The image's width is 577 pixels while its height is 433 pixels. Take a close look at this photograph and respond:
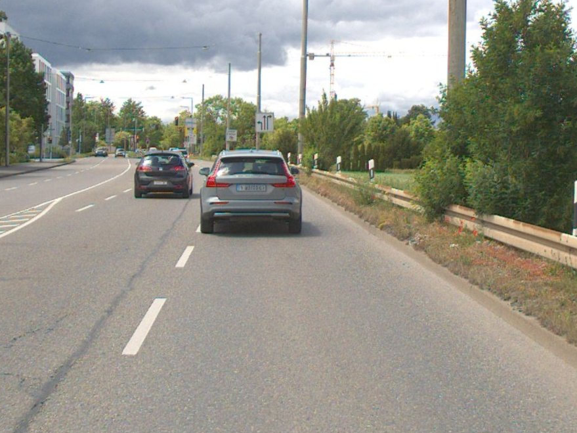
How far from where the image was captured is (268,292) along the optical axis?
11.4 metres

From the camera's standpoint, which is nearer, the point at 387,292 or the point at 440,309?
the point at 440,309

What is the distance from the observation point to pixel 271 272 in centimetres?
1347

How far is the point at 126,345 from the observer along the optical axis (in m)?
8.37

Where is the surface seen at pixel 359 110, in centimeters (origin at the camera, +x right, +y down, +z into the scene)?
(290, -414, 4314)

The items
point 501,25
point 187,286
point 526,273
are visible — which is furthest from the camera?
point 501,25

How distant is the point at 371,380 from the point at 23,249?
33.2 feet

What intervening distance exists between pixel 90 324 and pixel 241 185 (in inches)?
352

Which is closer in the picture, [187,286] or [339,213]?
[187,286]

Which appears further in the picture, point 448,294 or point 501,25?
point 501,25

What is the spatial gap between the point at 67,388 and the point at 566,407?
123 inches

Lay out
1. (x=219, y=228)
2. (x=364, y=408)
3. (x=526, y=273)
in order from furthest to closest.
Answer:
(x=219, y=228) > (x=526, y=273) > (x=364, y=408)

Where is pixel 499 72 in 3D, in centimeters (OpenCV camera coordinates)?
(279, -181, 1391)

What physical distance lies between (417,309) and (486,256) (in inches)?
104

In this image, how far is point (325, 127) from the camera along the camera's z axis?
4205 cm

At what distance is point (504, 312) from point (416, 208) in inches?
399

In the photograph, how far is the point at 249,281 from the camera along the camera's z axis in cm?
1247

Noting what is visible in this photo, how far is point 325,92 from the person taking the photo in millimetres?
43188

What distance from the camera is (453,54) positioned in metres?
17.5

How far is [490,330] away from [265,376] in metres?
2.67

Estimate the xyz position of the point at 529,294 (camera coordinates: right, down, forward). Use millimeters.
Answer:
(2219, 682, 9846)

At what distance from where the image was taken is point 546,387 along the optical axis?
22.8 feet

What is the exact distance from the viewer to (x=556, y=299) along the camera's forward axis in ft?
31.4
